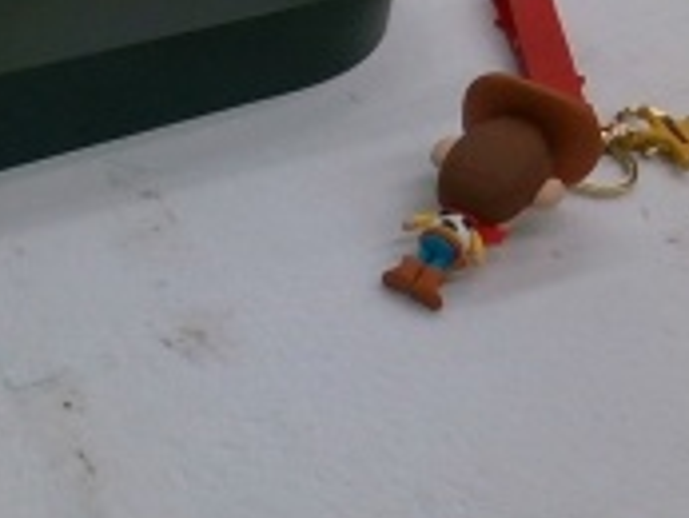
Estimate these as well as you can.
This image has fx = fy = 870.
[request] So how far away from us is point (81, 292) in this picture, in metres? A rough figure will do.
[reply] 0.21 m
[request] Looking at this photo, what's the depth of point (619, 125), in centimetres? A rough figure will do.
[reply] 30 cm
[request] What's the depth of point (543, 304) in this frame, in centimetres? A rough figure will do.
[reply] 23 cm
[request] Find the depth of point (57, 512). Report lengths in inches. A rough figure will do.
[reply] 6 in
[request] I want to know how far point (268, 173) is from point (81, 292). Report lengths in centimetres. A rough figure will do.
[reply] 7 cm
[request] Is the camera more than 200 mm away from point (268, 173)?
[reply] yes
